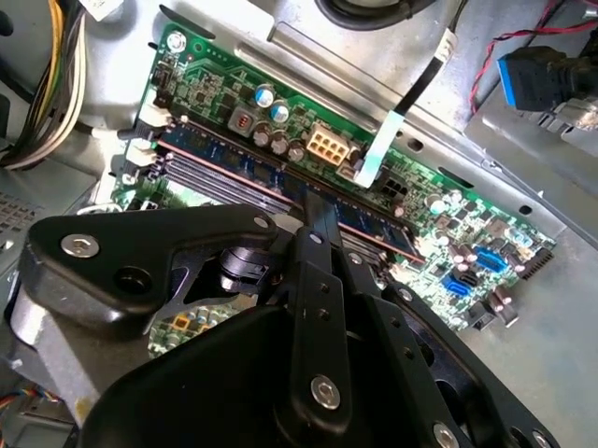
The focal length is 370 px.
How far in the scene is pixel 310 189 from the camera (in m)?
0.178

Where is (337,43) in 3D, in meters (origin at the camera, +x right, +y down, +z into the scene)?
(0.019, -0.085, 0.172)

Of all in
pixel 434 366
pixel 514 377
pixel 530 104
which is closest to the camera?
pixel 434 366

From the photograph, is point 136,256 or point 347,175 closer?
point 136,256

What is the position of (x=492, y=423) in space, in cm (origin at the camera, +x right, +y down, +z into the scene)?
(4.2, 4.3, 7.9)

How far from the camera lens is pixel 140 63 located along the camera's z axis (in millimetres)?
170

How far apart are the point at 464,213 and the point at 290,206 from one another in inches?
4.30

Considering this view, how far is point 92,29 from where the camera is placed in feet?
0.532

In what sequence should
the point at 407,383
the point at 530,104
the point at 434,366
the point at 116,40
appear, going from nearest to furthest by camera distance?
the point at 407,383 < the point at 434,366 < the point at 530,104 < the point at 116,40

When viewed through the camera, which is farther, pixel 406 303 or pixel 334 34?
pixel 334 34

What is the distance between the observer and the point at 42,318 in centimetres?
6.7

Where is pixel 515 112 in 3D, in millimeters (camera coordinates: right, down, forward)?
(96, -49, 162)

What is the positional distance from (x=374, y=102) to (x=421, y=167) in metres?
0.042

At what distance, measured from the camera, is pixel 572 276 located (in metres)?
0.210

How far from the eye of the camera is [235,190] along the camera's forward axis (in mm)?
181

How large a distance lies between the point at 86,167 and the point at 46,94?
0.137ft

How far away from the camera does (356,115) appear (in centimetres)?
18.4

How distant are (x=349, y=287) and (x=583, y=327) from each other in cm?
16.7

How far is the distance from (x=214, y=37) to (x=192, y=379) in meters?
0.148

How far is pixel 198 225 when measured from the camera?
95 millimetres

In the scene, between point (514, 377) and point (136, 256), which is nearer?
point (136, 256)

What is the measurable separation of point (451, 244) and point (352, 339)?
150 mm

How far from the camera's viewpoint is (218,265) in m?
0.107
